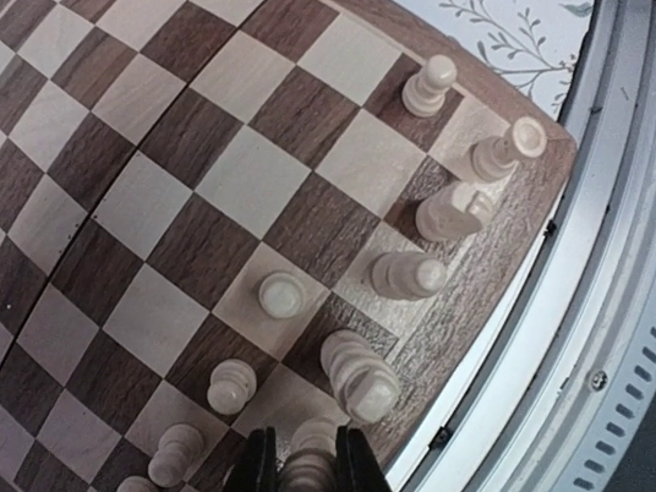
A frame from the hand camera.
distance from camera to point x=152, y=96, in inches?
about 5.6 inches
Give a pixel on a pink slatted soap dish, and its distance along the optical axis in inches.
not in this picture
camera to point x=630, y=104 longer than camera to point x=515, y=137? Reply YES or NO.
YES
